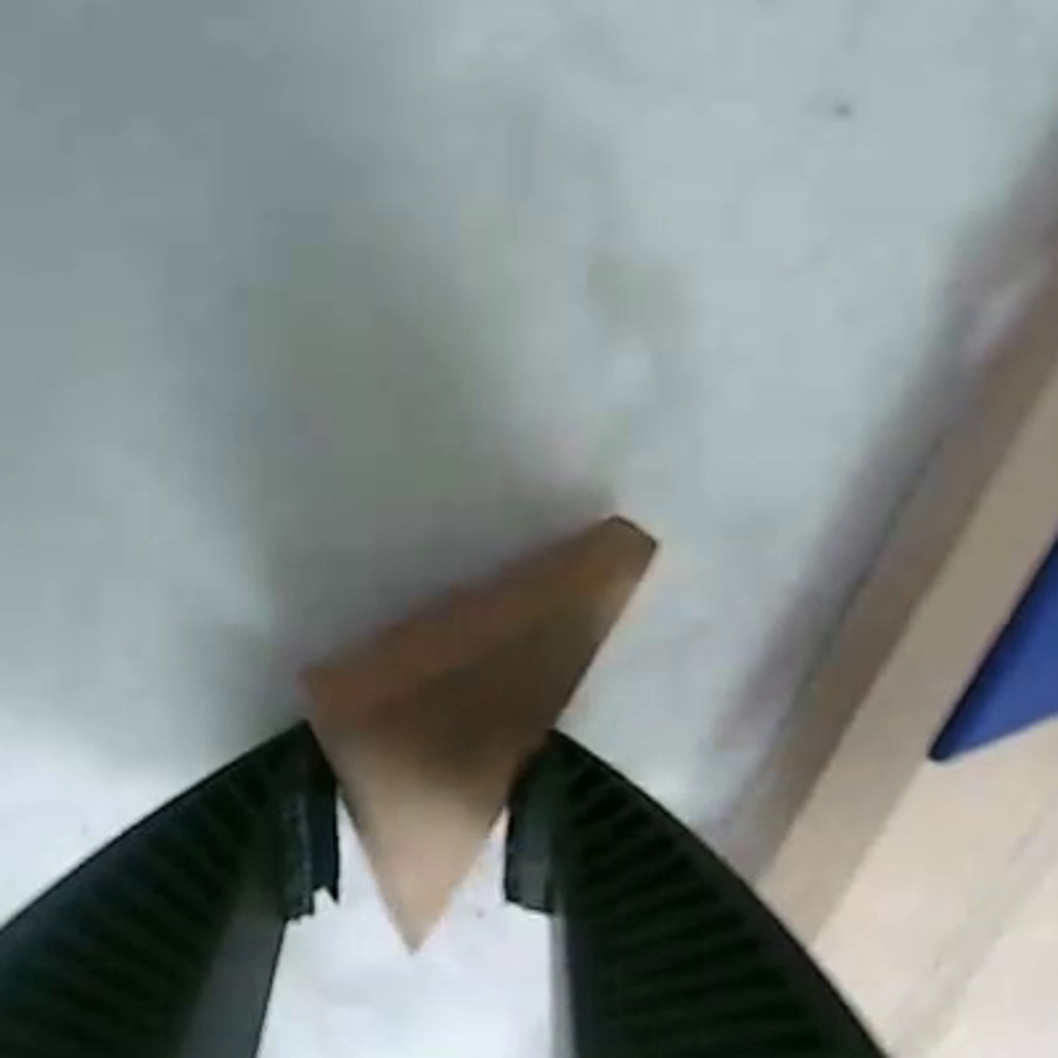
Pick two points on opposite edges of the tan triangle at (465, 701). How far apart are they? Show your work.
Actual size: about 2.0 cm
Opposite edges: (369, 645), (537, 744)
Size in the image = sqrt((537 - 369)^2 + (744 - 645)^2) = 195 px
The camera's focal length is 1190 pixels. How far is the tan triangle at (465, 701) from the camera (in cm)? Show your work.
Distance = focal length * actual size / size in the image = 1190 * 2.0 / 195 = 12.2 cm
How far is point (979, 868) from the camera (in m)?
0.138
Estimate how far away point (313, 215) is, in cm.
10.1
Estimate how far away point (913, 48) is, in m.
0.102
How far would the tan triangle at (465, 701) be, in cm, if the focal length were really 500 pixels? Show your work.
Distance = focal length * actual size / size in the image = 500 * 2.0 / 195 = 5.1 cm
